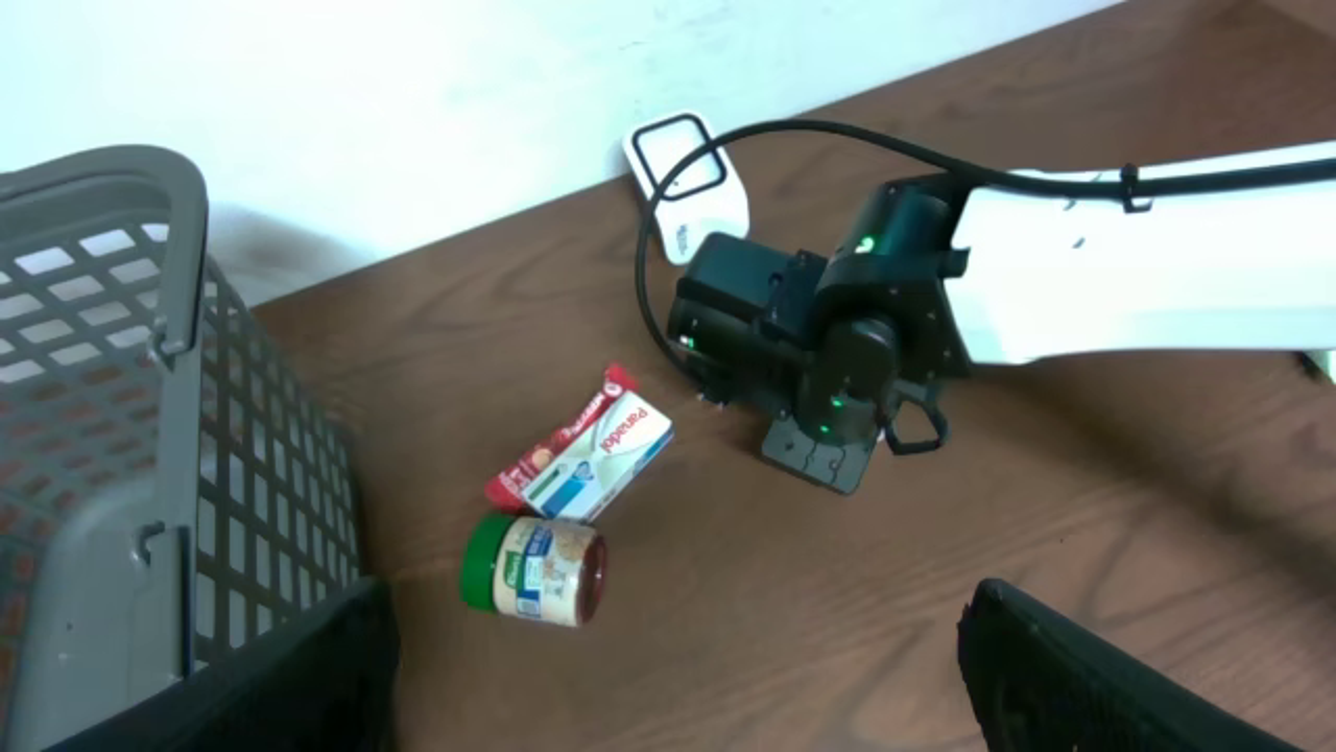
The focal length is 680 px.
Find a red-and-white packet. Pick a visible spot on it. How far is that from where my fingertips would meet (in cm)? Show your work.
Where the fingertips would meet: at (667, 616), depth ≈ 9.5 cm
Red-and-white packet: at (504, 489), depth ≈ 53.9 cm
Ahead = object depth − fingertip depth = 53.9 − 9.5 = 44.4 cm
Right of the fingertips ≈ -13.5 cm
Down from the fingertips ≈ 5.6 cm
Straight-line distance = √(ahead² + right² + down²) = √(44.4² + (-13.5)² + 5.6²) = 46.7 cm
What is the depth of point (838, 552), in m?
0.502
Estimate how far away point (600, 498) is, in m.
0.522
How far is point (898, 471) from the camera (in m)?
0.533
